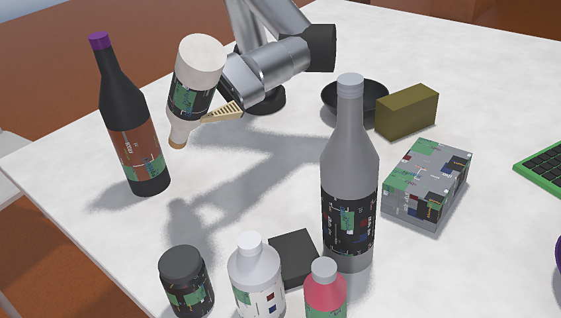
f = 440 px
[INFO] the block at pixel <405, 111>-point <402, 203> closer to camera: point <402, 203>
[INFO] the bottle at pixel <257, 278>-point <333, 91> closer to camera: the bottle at pixel <257, 278>
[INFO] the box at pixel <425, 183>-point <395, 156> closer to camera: the box at pixel <425, 183>
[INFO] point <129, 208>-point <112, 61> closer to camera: point <112, 61>
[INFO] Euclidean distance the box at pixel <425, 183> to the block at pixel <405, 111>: 214 millimetres
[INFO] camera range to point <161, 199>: 810 millimetres
